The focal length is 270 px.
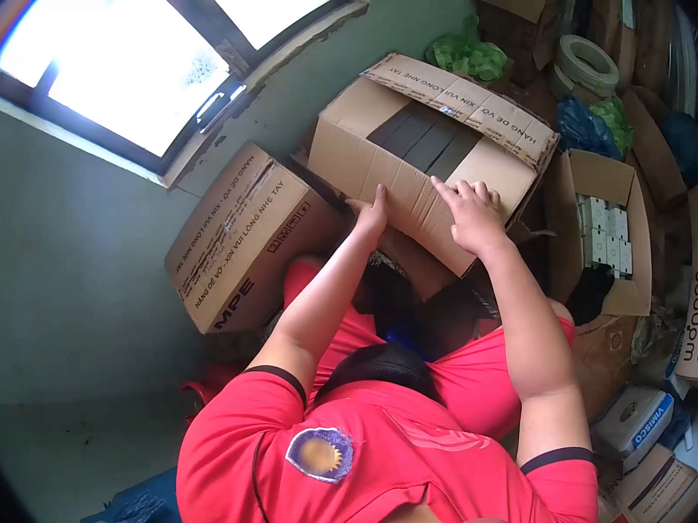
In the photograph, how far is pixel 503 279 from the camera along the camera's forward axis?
33.4cm

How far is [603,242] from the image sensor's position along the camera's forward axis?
0.53m

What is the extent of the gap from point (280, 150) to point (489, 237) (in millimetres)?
652

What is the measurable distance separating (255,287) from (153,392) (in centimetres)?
102.2

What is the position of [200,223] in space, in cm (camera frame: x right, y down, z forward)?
(-42.4, -11.0, 67.7)

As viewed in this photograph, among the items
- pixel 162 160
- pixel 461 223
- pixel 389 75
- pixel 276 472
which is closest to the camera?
pixel 276 472

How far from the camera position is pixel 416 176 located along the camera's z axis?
0.48 metres

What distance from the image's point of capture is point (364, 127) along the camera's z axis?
540mm

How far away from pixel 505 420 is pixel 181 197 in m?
0.91

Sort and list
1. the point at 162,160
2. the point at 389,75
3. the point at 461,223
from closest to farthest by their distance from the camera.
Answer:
the point at 461,223 < the point at 389,75 < the point at 162,160

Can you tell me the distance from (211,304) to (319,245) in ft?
1.06

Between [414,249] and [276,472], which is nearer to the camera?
[276,472]

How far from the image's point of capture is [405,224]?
0.56 m

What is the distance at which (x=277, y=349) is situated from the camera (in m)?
0.36

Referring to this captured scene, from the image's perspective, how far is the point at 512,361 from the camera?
1.029 feet

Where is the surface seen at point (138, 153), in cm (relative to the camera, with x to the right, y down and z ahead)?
(-55.8, -28.7, 50.3)

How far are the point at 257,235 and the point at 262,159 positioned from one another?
201 millimetres

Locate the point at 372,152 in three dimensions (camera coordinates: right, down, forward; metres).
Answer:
(0.047, -0.227, 0.522)

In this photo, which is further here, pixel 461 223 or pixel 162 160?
pixel 162 160

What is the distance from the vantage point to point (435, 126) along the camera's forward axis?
0.67m

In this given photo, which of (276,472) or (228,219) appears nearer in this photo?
(276,472)

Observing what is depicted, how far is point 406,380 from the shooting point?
41.6cm

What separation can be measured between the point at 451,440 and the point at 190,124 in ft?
2.82
